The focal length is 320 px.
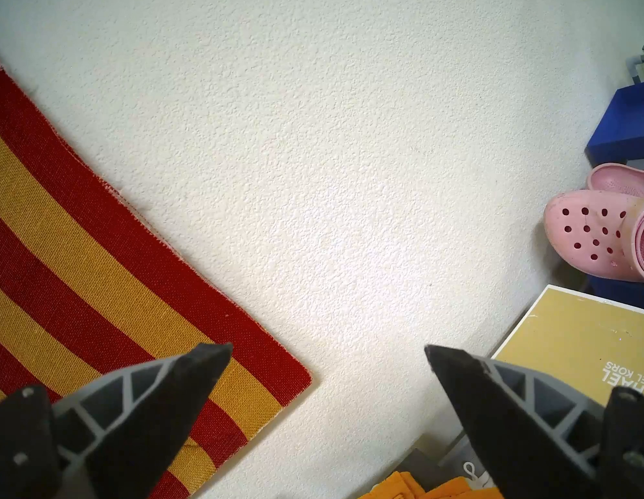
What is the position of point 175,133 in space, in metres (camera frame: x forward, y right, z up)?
(0.276, -0.131, 0.105)

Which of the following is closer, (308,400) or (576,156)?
(308,400)

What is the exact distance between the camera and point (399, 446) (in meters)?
0.40

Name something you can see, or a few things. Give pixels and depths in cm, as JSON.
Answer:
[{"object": "wall", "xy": [326, 351], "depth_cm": 34.7}]

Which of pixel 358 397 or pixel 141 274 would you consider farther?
pixel 358 397

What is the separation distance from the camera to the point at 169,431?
0.08m

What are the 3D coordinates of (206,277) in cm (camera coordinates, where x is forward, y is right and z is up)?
(30.0, -11.2, -2.6)

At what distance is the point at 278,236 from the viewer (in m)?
0.32

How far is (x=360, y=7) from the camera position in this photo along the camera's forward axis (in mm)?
304

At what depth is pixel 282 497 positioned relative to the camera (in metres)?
0.36

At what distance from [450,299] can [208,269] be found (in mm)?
288

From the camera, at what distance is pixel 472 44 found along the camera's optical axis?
0.35m

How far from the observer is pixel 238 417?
313mm

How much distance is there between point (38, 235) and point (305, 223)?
0.810ft

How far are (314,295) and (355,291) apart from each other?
47 millimetres

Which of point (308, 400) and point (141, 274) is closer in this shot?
point (141, 274)

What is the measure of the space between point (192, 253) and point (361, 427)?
0.957ft

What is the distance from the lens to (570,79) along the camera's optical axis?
1.306 feet
